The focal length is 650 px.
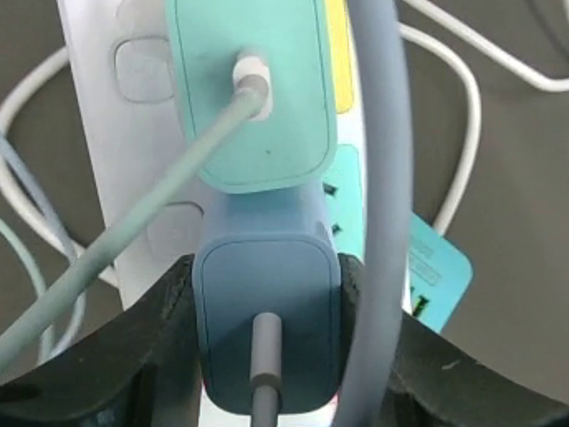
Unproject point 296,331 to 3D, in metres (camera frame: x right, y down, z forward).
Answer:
(0.002, 0.023, 0.127)

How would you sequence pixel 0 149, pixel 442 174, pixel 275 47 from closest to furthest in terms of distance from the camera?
pixel 275 47 < pixel 0 149 < pixel 442 174

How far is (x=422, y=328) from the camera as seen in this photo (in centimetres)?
10.1

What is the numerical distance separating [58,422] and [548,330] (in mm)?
363

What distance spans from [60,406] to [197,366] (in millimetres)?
70

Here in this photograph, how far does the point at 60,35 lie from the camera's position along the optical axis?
0.310 m

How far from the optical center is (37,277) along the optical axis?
28.8 centimetres

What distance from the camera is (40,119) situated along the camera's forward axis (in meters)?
0.300

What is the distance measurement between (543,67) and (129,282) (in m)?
0.319

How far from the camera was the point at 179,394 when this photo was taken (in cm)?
11.0

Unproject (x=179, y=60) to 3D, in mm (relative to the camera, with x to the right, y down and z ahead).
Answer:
(-20, -28, 119)

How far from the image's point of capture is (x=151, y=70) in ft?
0.500

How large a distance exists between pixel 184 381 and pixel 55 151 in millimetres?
213

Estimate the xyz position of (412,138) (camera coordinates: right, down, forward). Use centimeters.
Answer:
(7.1, -4.2, 36.3)

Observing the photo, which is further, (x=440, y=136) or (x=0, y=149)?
(x=440, y=136)

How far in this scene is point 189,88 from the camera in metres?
0.121

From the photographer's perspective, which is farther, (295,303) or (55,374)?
(295,303)

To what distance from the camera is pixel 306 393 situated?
132mm

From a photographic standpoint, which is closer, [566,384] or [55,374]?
[55,374]

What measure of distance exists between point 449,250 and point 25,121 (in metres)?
0.211

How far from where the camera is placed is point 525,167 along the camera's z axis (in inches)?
15.11

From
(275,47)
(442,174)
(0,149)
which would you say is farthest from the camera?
(442,174)

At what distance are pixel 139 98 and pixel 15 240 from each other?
0.534 ft
